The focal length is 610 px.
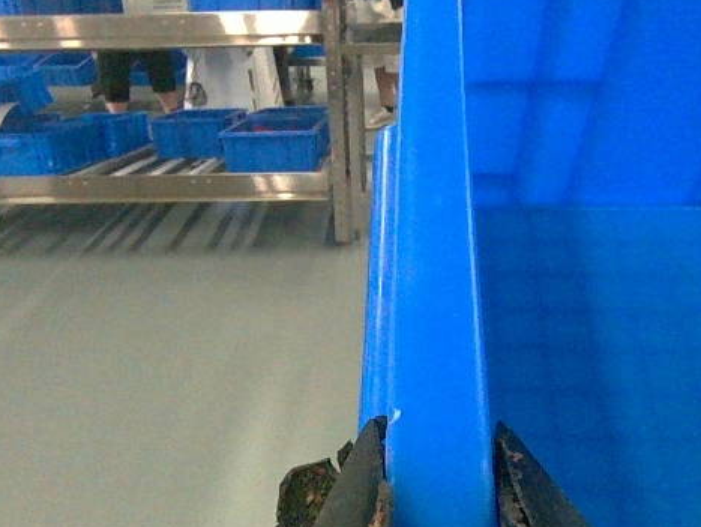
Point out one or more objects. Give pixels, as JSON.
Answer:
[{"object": "person", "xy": [117, 74]}, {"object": "metal rack", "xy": [113, 180]}, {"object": "grey floor", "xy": [113, 413]}]

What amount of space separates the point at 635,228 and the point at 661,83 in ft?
0.26

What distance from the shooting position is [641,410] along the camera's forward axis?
0.25 metres

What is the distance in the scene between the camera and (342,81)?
2.13 meters

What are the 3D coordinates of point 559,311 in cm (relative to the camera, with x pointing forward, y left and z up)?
(28.4, -10.0, -2.3)

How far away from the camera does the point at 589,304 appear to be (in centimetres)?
28.5

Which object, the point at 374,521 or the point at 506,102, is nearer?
the point at 374,521

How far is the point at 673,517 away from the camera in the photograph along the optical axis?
22.3 centimetres

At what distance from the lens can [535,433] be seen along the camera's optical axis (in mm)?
250

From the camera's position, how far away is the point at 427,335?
10.1cm

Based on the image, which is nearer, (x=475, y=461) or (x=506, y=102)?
(x=475, y=461)

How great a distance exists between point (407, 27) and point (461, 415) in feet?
0.36

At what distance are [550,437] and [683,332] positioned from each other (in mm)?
85

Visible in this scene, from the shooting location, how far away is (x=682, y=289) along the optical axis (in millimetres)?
285

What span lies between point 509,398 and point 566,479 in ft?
0.14

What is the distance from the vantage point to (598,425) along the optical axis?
0.817ft

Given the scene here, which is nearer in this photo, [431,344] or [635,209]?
[431,344]

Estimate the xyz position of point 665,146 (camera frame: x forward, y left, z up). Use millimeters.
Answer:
(287, -151, 56)
